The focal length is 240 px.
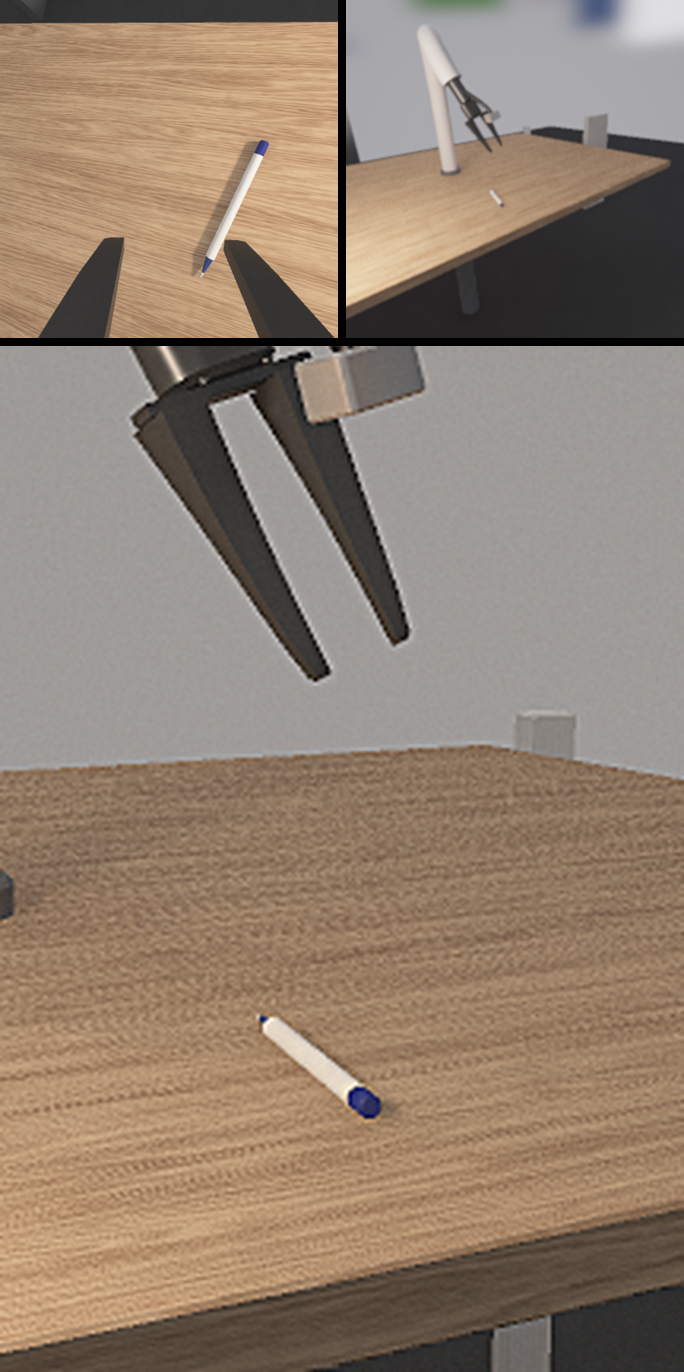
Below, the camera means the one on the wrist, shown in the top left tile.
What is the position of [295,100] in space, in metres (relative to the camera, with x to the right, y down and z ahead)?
(0.127, -0.069, 0.247)

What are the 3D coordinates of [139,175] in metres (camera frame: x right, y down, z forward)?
(-0.034, 0.008, 0.275)

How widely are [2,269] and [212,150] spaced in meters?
0.303

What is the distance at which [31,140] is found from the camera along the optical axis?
0.312 m

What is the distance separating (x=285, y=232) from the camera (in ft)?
0.780

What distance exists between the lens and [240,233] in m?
0.246

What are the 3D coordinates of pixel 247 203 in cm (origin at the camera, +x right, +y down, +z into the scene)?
(7.8, 3.5, 24.7)

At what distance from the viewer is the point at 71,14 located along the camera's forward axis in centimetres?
126.9

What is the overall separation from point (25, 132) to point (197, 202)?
0.806 ft

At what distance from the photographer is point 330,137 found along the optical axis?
237 millimetres

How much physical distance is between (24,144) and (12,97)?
75mm

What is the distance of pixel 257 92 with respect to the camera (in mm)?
256

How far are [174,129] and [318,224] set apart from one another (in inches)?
6.62

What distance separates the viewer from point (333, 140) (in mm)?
237

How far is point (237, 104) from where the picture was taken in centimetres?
25.9

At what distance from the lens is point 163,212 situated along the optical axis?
26.5 cm
